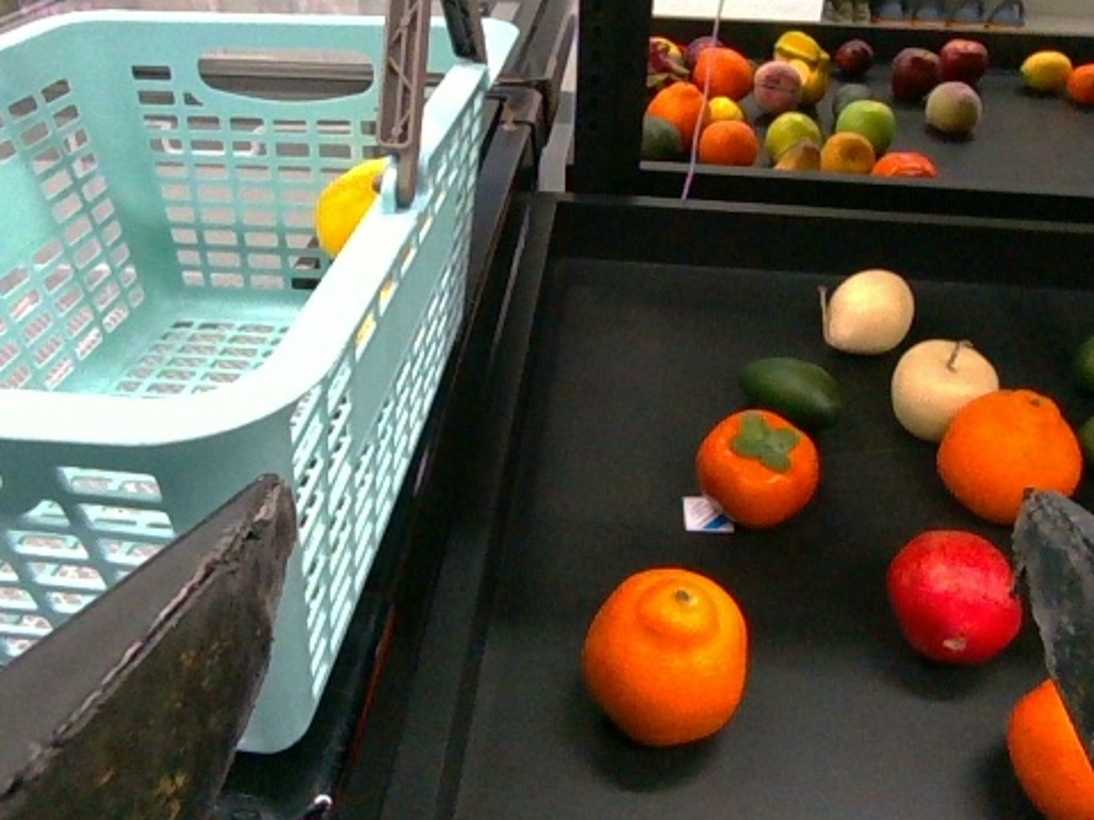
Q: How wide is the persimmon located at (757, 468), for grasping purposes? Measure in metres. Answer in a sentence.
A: To fit around the persimmon located at (757, 468), the fingers should spread 0.084 metres.
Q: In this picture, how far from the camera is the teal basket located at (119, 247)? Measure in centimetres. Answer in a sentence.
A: The range from the camera to the teal basket located at (119, 247) is 56.1 centimetres.
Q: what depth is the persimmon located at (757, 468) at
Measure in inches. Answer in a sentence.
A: The distance between the lens and the persimmon located at (757, 468) is 24.9 inches.
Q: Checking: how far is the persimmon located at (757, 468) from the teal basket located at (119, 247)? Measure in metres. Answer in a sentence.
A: Going straight from the persimmon located at (757, 468) to the teal basket located at (119, 247) covers 0.442 metres.
